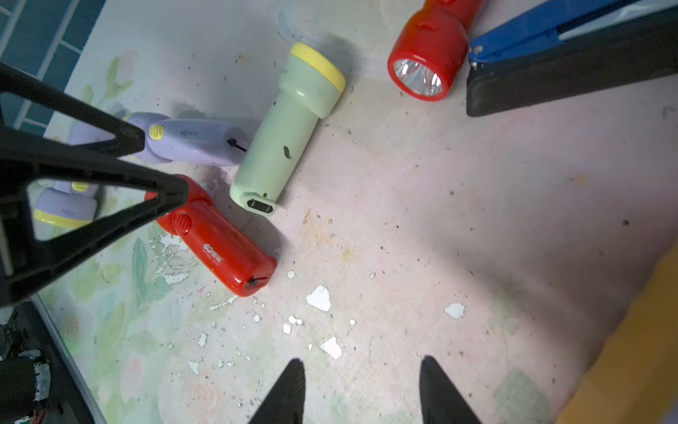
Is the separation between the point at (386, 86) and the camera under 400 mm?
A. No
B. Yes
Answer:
B. Yes
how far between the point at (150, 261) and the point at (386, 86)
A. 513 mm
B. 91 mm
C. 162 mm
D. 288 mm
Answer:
D. 288 mm
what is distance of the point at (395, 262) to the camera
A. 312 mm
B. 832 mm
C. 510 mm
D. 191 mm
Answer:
D. 191 mm
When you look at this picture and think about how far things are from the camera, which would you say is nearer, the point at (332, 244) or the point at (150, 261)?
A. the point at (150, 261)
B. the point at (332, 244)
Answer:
B. the point at (332, 244)
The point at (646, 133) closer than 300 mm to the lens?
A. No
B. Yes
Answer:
B. Yes
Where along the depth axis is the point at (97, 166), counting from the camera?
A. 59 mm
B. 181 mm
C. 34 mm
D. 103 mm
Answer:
D. 103 mm
